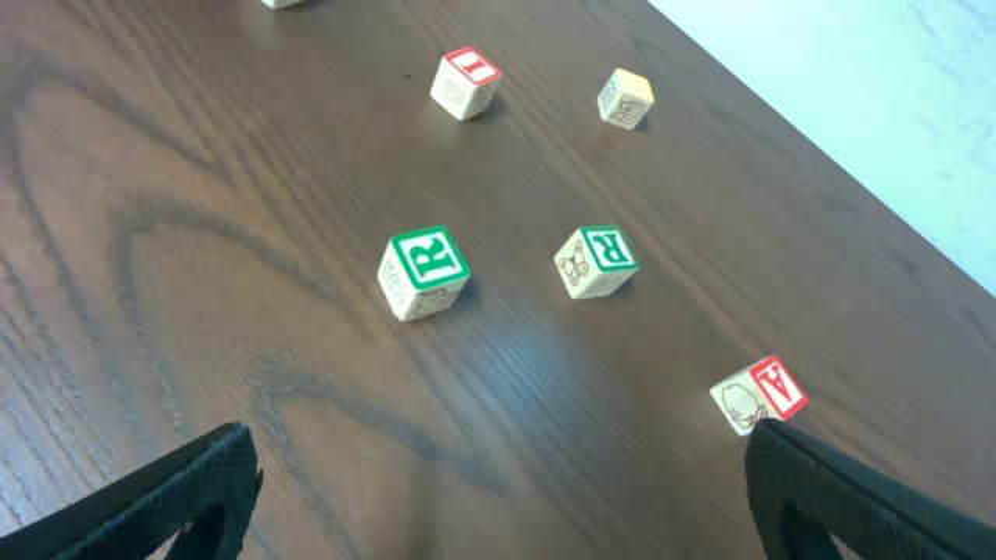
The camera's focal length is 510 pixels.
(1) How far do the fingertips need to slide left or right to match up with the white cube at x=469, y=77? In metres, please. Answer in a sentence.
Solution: The lateral shift required before the jaws line up with the white cube at x=469, y=77 is 0.017 metres to the left.
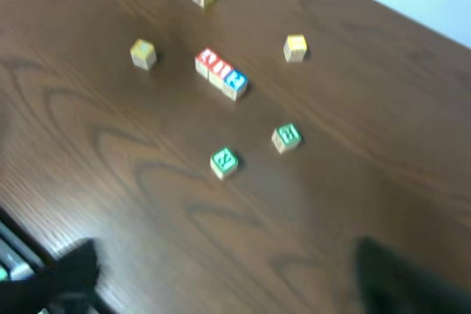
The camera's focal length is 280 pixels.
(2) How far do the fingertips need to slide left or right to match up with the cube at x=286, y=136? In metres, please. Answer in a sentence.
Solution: The lateral shift required before the jaws line up with the cube at x=286, y=136 is 0.092 metres to the right.
